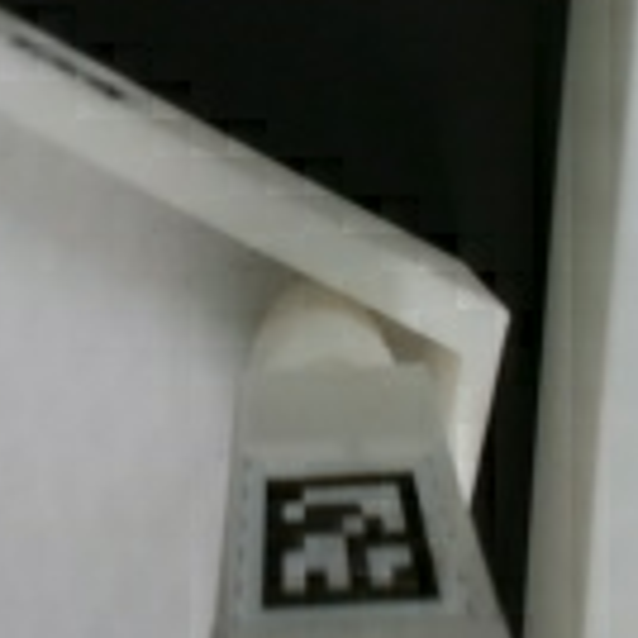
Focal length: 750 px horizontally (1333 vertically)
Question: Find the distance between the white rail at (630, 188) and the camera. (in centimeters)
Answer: 12.9 cm

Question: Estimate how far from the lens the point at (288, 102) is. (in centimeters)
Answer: 15.3 cm

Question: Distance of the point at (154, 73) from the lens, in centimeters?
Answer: 15.0 cm

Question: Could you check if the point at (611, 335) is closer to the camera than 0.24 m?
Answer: Yes

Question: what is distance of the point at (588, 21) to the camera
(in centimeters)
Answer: 14.6 cm

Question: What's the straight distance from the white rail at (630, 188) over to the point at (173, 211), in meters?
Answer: 0.085 m

